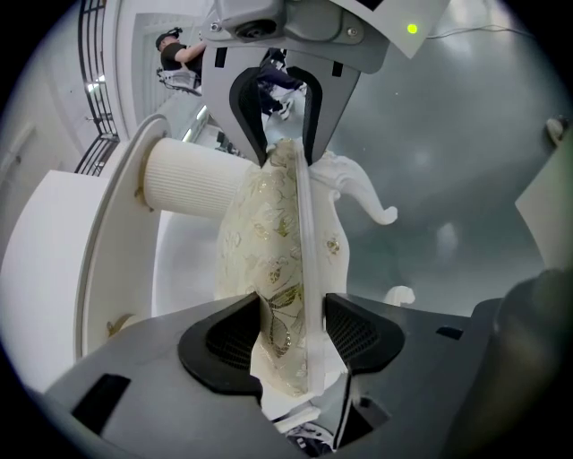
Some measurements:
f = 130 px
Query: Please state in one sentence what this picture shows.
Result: The picture shows gripper jaws at the top and bottom of the view holding a cream-coloured, floral-patterned item with a pale strip along it, above a glossy grey floor.
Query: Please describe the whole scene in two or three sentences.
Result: Grey gripper jaws with black tips reach in from the top and bottom of the view around a cream-coloured item with a floral pattern. White furniture with a ridged column and curved, scroll-like feet stands nearby on a glossy grey floor. A person in dark clothing and a cap is visible in the background at the upper left.
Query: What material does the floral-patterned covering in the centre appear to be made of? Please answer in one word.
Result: Fabric
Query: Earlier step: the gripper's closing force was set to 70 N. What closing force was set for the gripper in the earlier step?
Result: 70 N
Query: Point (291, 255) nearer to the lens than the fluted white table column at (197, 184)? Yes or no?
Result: yes
